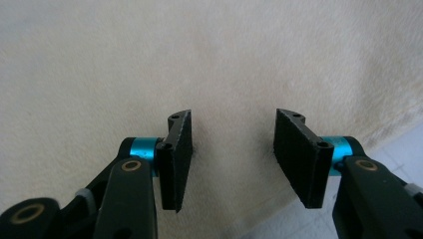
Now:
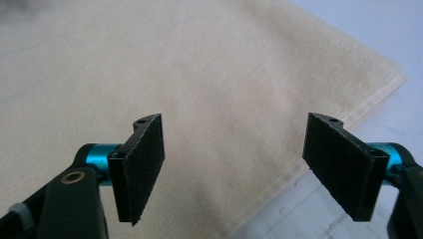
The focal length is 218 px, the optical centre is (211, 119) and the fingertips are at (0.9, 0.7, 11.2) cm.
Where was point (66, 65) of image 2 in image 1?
out of view
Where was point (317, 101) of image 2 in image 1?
[407, 61]
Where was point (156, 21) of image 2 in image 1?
out of view
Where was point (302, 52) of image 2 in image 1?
[387, 1]
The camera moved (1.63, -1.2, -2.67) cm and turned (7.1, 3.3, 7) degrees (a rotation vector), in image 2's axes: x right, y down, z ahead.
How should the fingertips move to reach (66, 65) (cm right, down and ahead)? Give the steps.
In image 1: out of view, so can't triangulate
Depth by eye: about 20.4 cm
Right of the camera = (x - centre x) * depth / focal length = (66 - 211) * 20.4 / 218 = -13.6 cm
Down from the camera = (y - centre y) * depth / focal length = (65 - 119) * 20.4 / 218 = -5.1 cm
From the fingertips = (right, down, depth) - fingertips = (-13.6, -5.1, 20.4) - (0.9, 0.7, 11.2) = (-14.5, -5.8, 9.2) cm
Is that point where the fingertips would close? no
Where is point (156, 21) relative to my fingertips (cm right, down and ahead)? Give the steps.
In image 1: out of view, so can't triangulate
Depth by eye: about 22.9 cm
Right of the camera = (x - centre x) * depth / focal length = (156 - 211) * 22.9 / 218 = -5.8 cm
Down from the camera = (y - centre y) * depth / focal length = (21 - 119) * 22.9 / 218 = -10.3 cm
From the fingertips = (right, down, depth) - fingertips = (-5.8, -10.3, 22.9) - (0.9, 0.7, 11.2) = (-6.7, -11.0, 11.7) cm
Is that point where the fingertips would close? no
